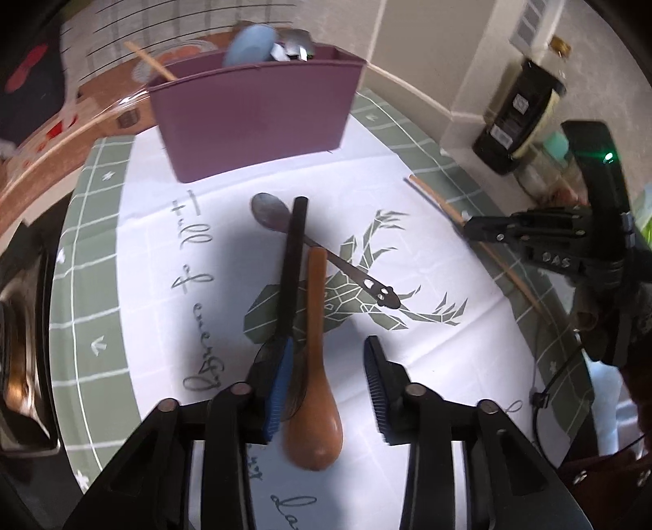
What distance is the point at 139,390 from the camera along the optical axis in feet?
0.38

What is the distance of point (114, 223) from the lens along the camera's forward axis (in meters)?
0.16

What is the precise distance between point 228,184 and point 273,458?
0.706 feet

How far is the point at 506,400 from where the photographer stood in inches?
5.70

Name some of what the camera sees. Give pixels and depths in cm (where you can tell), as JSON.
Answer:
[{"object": "wooden chopstick", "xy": [507, 270], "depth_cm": 20.3}, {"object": "blue spoon", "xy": [251, 43]}, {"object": "brown wooden spoon", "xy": [314, 359], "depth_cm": 14.2}, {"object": "dark bottle", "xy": [518, 118]}, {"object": "metal spoon", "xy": [282, 227], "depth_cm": 18.9}, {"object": "black-handled utensil", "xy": [294, 269], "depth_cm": 17.2}]

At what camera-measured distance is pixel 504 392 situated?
0.487 feet

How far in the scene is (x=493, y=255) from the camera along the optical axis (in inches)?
8.24

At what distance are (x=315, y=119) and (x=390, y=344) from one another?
204 millimetres

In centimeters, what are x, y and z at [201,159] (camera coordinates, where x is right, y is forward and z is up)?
(-11.1, 18.5, 10.3)

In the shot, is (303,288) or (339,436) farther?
(303,288)

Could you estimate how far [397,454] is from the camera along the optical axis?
0.404 ft

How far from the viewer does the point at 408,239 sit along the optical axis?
20.3cm

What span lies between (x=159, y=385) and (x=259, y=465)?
7.9 cm

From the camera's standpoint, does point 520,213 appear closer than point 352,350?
No

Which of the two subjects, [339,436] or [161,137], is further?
[161,137]

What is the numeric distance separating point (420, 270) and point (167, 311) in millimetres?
192

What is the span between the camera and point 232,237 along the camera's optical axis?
180mm

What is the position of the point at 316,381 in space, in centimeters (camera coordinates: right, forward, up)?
(-0.6, 13.5, -6.1)
